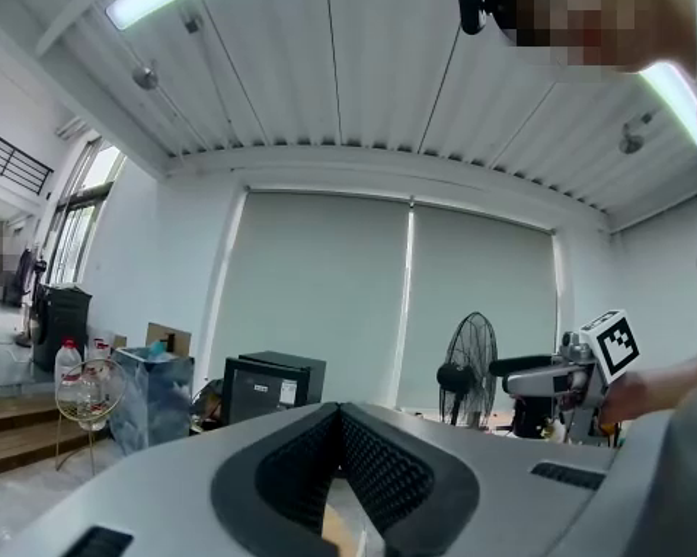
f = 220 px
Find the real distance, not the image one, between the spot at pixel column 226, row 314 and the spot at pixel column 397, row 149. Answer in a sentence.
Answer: The direct distance between the spot at pixel column 226, row 314 and the spot at pixel column 397, row 149 works out to 223 centimeters.
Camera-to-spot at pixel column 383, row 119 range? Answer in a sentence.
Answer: The spot at pixel column 383, row 119 sits 162 centimeters from the camera.
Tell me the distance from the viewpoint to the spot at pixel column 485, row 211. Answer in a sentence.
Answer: Along the camera's viewing axis, the spot at pixel column 485, row 211 is 208 centimeters out.
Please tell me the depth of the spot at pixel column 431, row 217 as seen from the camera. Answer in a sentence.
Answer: The scene depth at the spot at pixel column 431, row 217 is 208 centimeters.
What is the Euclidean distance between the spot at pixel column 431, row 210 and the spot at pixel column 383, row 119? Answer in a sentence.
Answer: The actual distance between the spot at pixel column 431, row 210 and the spot at pixel column 383, row 119 is close to 95 centimeters.
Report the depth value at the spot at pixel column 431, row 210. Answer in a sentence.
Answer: The scene depth at the spot at pixel column 431, row 210 is 210 centimeters.
